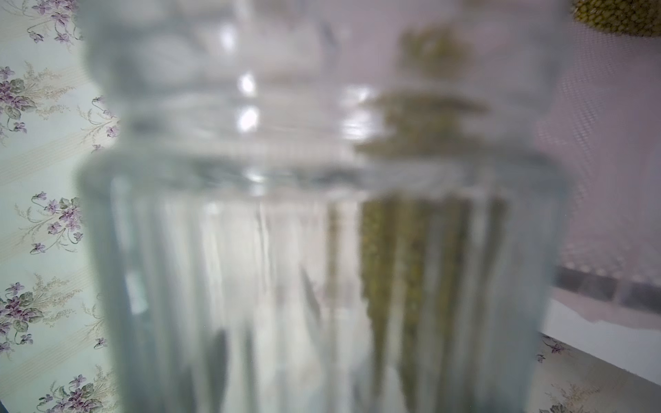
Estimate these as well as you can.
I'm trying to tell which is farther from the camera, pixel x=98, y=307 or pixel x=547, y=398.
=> pixel x=98, y=307
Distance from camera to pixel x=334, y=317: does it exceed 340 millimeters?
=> no
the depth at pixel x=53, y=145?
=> 468 millimeters
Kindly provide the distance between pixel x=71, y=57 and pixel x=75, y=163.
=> 202 millimeters
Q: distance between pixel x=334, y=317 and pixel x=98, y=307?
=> 564 millimeters
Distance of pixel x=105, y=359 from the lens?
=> 489 millimeters
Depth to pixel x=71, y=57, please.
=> 473 millimeters
